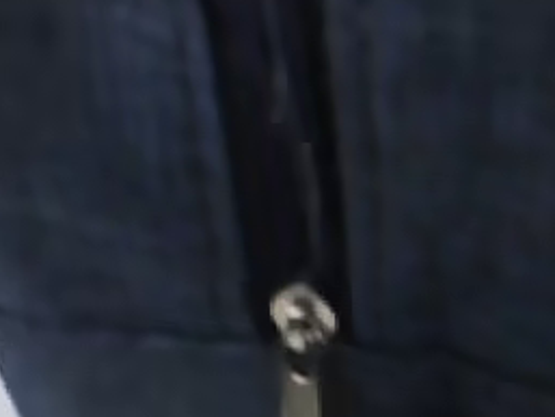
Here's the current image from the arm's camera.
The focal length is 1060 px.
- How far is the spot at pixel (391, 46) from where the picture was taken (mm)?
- 84 millimetres
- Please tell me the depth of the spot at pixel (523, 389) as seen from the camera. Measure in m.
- 0.104 metres
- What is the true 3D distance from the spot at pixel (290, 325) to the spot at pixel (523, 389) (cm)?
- 2.4 centimetres
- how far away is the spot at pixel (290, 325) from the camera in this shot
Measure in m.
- 0.108 metres
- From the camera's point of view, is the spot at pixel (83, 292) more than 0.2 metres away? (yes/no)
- No
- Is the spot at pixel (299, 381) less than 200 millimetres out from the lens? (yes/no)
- Yes
